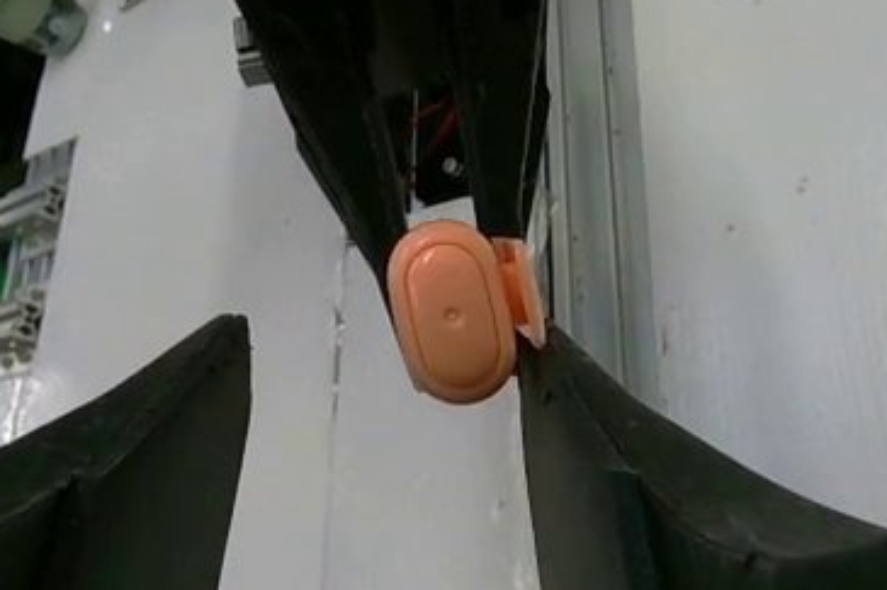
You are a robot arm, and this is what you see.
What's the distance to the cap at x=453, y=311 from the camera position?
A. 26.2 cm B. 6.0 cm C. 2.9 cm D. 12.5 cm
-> D. 12.5 cm
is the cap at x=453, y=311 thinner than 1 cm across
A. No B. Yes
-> A. No
